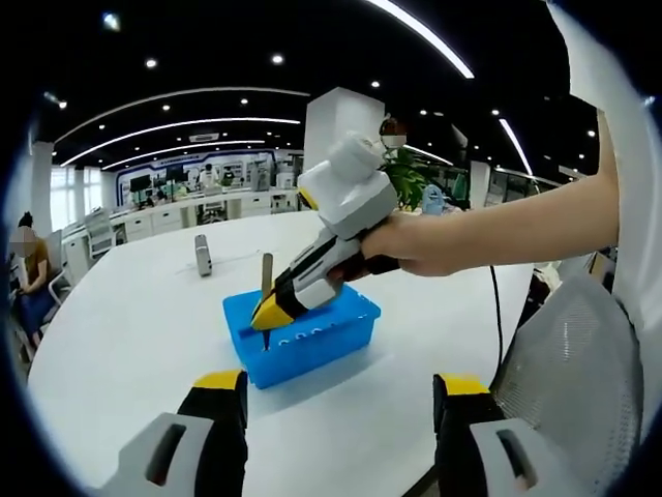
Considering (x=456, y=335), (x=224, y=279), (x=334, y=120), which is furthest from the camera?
(x=334, y=120)

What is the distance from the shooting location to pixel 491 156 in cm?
378.2

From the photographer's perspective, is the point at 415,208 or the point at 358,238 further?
the point at 415,208

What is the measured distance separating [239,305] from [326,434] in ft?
0.617

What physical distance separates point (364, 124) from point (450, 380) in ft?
11.280

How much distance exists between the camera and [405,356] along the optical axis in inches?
9.95

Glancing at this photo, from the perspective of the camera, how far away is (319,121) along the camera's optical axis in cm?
283.3

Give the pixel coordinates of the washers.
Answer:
(302, 335)

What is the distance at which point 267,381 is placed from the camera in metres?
0.191

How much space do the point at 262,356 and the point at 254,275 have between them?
0.956ft

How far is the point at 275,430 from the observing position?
151 mm

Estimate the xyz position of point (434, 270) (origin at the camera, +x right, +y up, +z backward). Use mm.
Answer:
(83, -2, -183)

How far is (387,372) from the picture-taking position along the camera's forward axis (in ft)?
0.750

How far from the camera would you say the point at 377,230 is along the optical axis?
17.3 cm

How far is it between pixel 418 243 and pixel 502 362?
0.759 ft

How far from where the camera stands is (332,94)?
2.457m

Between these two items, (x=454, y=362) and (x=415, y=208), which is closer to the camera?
(x=454, y=362)

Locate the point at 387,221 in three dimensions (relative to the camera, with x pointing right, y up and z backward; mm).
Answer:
(37, 39, -176)
